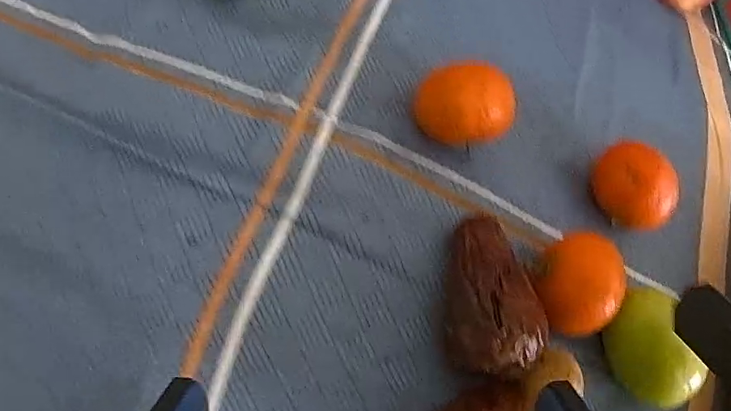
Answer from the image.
### If this photo were flipped horizontally, which side of the green apple near (649, 358) would the dark brown wrinkled dried date near (496, 326) appear on, left or right?
right

### If the green apple near (649, 358) were nudged slightly leftward in the image, would it get farther sideways from the dark brown wrinkled dried date near (496, 326)?
no

